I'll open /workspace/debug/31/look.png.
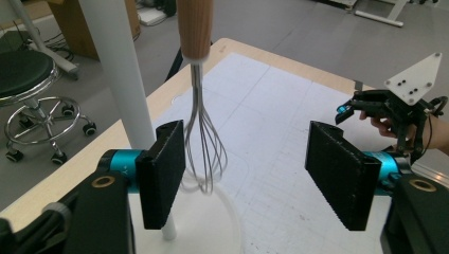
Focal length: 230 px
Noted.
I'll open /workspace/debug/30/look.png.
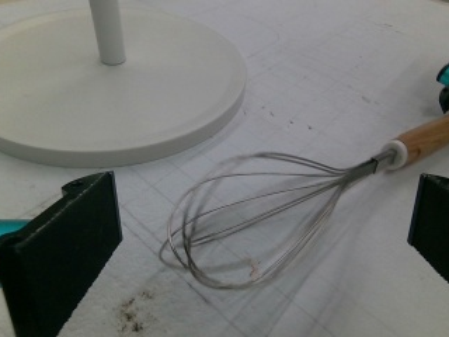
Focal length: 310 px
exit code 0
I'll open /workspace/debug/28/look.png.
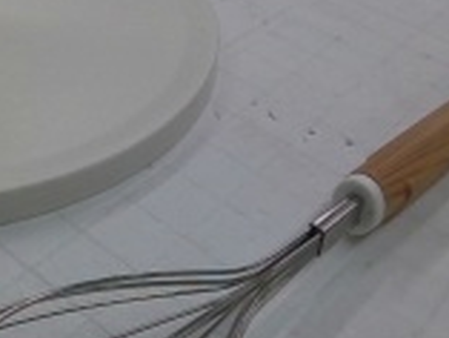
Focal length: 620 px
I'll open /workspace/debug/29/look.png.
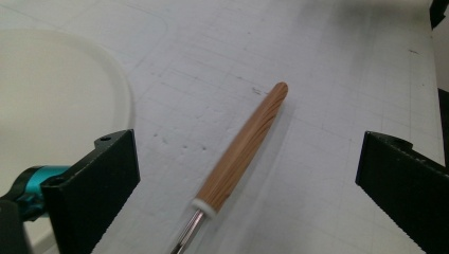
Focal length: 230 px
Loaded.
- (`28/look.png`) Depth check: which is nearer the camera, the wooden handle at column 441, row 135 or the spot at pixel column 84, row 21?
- the wooden handle at column 441, row 135
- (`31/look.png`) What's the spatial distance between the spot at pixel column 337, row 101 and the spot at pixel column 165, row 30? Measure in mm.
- The distance is about 1920mm.
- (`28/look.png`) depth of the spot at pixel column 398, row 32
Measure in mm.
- It's roughly 299mm from the lens.
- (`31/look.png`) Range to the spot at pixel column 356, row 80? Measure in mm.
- The camera is 1760mm from the spot at pixel column 356, row 80.
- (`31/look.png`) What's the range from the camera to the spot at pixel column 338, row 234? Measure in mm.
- Somewhere near 362mm.
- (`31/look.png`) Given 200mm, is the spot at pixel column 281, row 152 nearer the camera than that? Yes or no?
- No
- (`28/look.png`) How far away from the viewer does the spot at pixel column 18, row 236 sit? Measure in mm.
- Approximately 177mm.
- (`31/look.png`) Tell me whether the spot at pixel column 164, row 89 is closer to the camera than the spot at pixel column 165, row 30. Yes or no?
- Yes
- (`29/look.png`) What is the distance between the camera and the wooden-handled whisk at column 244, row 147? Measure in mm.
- I'd estimate 157mm.
